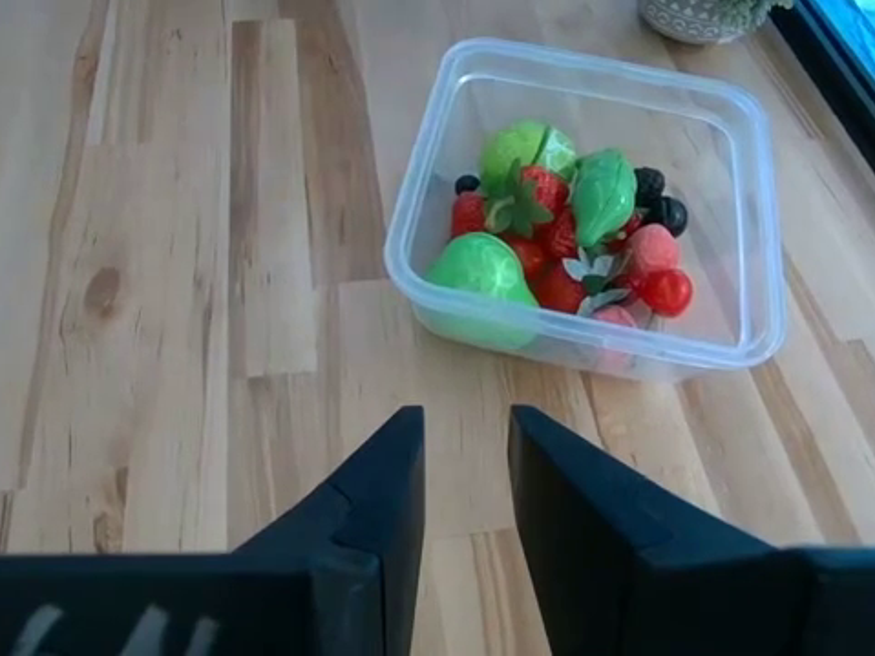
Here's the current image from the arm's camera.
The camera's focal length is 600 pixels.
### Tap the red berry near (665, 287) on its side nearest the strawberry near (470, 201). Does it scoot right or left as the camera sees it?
right

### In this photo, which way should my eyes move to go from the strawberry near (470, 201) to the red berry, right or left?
right

